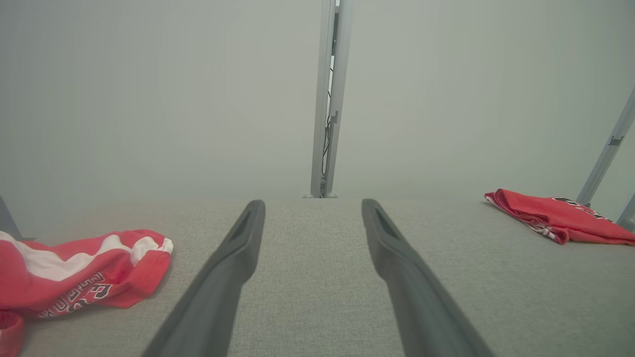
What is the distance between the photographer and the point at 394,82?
67.2 cm

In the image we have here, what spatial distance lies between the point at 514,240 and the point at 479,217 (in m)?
0.078

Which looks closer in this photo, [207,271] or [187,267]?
[207,271]

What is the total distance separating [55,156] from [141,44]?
41.3 centimetres

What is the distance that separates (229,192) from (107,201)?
1.209 ft

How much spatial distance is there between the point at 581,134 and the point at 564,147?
0.068m

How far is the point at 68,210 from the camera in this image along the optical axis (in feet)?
2.349

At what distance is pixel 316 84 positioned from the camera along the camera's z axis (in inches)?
25.57

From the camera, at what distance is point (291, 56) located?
615 mm

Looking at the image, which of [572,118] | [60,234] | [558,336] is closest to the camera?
[558,336]

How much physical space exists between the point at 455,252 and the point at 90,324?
422 millimetres

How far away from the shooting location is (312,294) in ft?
0.846

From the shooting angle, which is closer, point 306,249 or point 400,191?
point 306,249

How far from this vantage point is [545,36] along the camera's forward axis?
2.119ft

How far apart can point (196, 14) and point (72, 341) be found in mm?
654

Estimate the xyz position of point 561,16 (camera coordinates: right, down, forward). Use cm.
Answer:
(67.7, -48.6, 62.5)

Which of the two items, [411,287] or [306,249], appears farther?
[306,249]

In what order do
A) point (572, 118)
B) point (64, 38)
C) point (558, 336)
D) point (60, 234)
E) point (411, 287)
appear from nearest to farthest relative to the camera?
point (411, 287) < point (558, 336) < point (60, 234) < point (64, 38) < point (572, 118)

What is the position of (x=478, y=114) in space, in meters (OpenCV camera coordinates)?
(0.489, -0.229, 0.728)

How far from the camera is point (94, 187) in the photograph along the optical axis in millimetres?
695

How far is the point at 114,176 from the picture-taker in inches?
27.10

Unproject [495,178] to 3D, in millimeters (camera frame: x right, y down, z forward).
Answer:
(611, -39, 826)

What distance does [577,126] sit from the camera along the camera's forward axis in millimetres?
765
